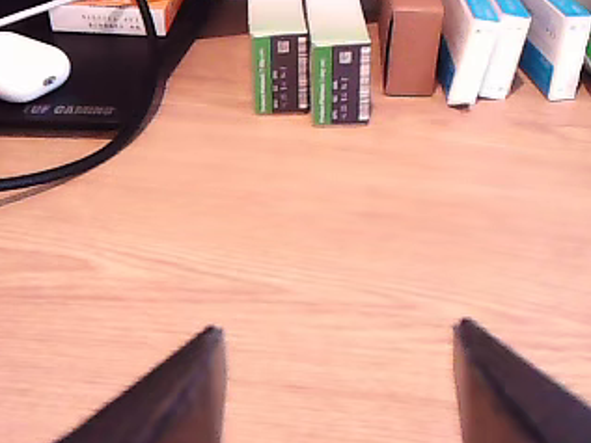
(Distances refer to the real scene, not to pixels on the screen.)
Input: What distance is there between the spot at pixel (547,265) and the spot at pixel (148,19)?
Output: 28.1 centimetres
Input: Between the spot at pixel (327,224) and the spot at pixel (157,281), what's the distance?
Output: 8.2 centimetres
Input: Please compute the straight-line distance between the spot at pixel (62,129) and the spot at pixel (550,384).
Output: 38.4 centimetres
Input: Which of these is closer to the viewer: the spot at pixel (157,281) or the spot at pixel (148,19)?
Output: the spot at pixel (157,281)
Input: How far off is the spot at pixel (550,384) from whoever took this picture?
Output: 10.8 centimetres
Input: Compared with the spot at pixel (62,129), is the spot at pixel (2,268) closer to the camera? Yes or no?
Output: yes
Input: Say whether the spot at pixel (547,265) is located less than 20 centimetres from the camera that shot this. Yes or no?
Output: no
